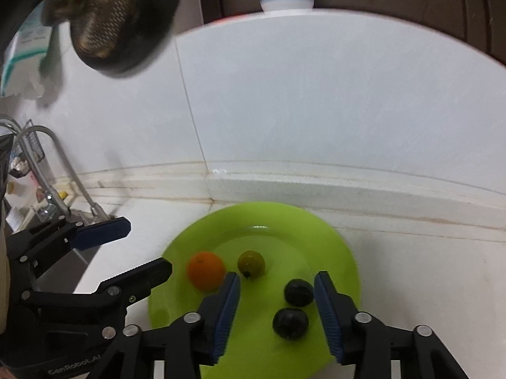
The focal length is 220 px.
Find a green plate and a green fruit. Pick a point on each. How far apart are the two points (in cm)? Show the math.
Green plate: pixel (298, 244), depth ≈ 23.9 cm
Green fruit: pixel (251, 265), depth ≈ 20.5 cm
Difference across the image ≈ 5.1 cm
Depth difference = 23.9 - 20.5 = 3.4 cm
Straight-line distance = sqrt(difference across the image^2 + depth difference^2) = sqrt(5.1^2 + 3.4^2) = 6.1 cm
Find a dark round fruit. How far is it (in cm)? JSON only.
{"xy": [290, 323], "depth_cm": 15.8}
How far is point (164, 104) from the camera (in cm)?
22.7
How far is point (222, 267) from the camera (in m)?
0.20
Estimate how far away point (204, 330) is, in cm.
7.2
